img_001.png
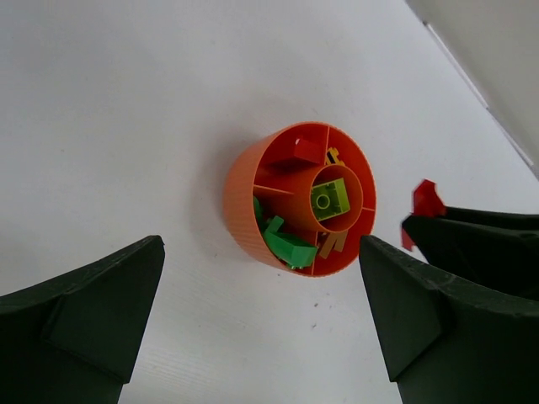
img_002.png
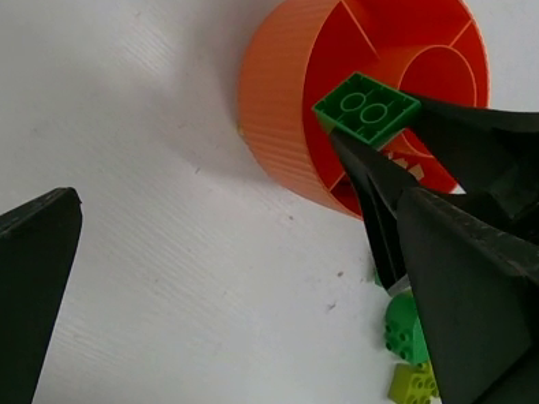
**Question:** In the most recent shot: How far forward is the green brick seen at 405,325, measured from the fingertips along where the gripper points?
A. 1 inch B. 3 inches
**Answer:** B. 3 inches

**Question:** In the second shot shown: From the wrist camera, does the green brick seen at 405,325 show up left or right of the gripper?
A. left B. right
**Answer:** B. right

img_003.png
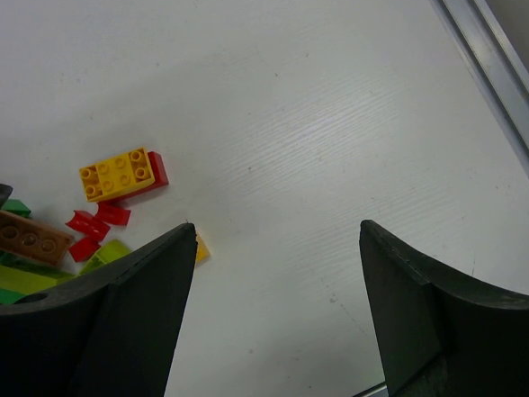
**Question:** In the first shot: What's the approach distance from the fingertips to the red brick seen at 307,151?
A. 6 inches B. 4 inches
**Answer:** A. 6 inches

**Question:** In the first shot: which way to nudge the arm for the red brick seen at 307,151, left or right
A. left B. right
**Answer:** B. right

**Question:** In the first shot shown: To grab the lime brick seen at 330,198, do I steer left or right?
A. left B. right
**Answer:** B. right

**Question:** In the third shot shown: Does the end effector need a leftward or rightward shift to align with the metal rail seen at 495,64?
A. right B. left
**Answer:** A. right

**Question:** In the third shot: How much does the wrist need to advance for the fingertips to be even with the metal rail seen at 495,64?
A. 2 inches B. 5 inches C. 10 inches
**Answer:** C. 10 inches

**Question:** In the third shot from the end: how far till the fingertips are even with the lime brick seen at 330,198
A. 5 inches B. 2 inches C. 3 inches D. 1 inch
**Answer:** A. 5 inches

